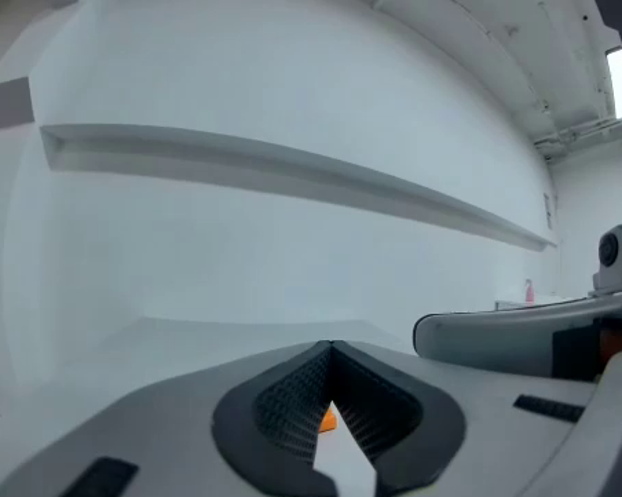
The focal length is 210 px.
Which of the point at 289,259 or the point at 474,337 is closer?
the point at 474,337

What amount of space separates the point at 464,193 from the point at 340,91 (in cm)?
104.4

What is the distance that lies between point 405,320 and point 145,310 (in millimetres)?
1365

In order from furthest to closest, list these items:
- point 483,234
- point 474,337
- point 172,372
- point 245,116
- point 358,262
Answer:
point 483,234 → point 358,262 → point 245,116 → point 172,372 → point 474,337

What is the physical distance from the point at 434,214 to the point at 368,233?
59.4 cm

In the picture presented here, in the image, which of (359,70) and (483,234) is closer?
(359,70)

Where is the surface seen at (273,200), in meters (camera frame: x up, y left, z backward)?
(0.222, 0.176, -0.941)

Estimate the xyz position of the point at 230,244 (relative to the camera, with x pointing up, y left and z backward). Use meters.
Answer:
(0.017, 0.349, -0.878)

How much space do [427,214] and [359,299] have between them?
750 millimetres

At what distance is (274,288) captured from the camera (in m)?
0.934

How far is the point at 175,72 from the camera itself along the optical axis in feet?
2.124

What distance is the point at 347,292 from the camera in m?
1.050

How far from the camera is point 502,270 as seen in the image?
1.640 metres

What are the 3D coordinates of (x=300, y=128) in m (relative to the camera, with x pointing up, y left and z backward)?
(0.517, 0.051, -0.821)

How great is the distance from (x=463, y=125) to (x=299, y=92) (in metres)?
1.352

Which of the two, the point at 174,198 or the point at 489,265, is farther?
the point at 489,265

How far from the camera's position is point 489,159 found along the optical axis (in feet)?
4.459

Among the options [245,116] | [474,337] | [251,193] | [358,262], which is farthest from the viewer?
[358,262]

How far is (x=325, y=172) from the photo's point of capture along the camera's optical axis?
101.6 cm

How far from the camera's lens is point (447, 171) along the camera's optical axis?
3.704 feet

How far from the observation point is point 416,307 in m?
1.205

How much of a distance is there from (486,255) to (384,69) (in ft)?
5.721

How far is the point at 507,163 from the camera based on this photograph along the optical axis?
59.24 inches
